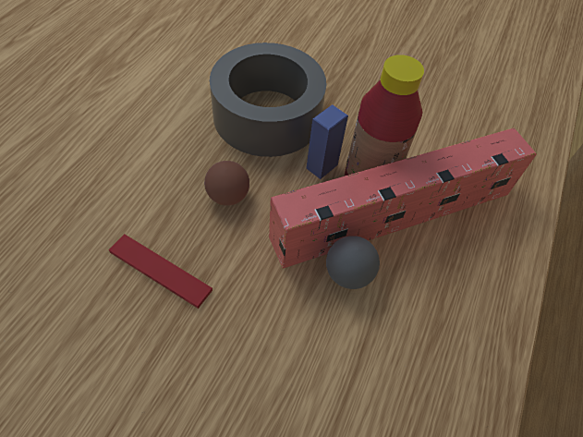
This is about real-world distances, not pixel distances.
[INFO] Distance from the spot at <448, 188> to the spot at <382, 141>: 70 mm
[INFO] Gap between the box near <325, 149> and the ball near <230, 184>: 61 mm
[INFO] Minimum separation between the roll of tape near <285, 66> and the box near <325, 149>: 20 mm
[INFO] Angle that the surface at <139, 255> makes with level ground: 0°
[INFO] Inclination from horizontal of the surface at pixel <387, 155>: 90°
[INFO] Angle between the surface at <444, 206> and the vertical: 0°
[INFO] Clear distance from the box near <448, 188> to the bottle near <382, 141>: 5 mm
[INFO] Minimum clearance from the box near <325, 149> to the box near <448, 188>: 44 mm
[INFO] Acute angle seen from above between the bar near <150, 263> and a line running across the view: 32°
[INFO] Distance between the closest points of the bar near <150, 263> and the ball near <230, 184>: 65 mm
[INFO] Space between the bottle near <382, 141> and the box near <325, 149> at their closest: 9 mm
